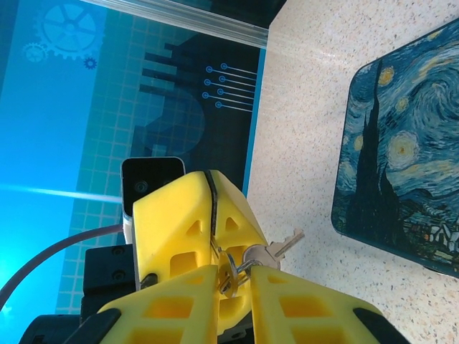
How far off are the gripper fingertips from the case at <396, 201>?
0.121 m

